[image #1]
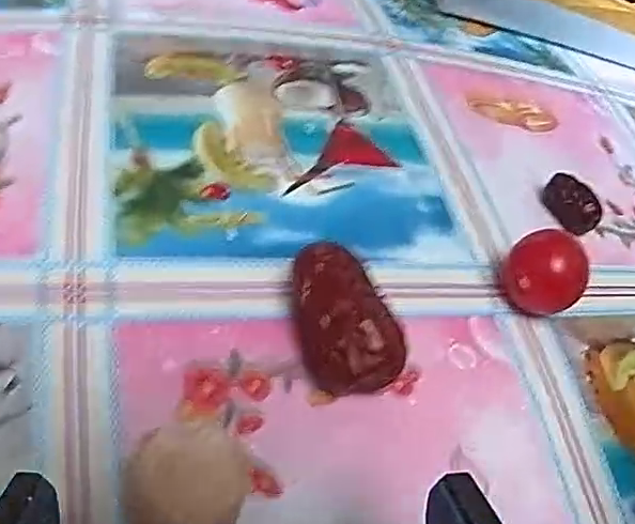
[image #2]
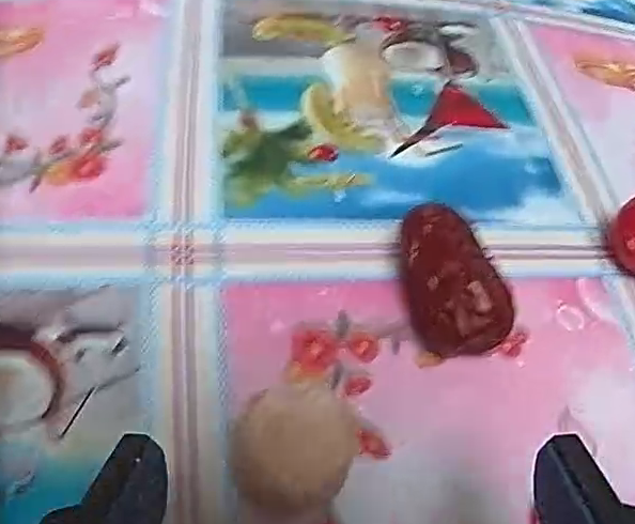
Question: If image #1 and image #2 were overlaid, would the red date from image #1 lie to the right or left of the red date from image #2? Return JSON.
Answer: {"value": "left"}

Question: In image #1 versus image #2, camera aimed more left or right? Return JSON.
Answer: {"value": "right"}

